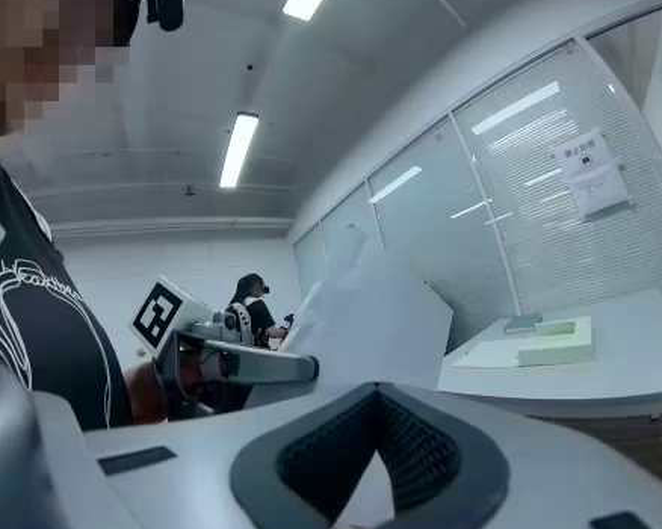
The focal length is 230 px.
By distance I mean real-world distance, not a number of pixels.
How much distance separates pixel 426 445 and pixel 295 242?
13.559ft

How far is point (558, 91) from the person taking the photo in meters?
0.778

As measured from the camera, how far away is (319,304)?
0.229 metres

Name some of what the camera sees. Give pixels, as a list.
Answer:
- paper (377, 316)

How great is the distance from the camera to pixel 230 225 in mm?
3728

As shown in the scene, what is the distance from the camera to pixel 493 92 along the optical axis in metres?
1.156

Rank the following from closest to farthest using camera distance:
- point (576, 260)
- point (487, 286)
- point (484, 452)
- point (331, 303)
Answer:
point (484, 452) → point (331, 303) → point (576, 260) → point (487, 286)

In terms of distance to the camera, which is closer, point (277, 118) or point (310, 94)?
point (310, 94)

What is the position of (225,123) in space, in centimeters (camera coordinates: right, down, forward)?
(-140.4, -178.3, 267.2)

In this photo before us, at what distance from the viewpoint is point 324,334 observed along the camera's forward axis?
215 millimetres

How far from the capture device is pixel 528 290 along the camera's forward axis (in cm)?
110.5

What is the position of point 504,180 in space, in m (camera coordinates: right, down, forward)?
(1.123, -0.587, 1.198)

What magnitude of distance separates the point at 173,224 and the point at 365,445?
416.1cm

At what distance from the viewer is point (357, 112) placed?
2448mm

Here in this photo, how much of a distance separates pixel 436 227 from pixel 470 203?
0.354m

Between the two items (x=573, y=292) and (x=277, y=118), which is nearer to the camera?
(x=573, y=292)

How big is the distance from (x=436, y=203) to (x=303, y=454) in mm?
1928

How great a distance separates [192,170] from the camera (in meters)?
3.286
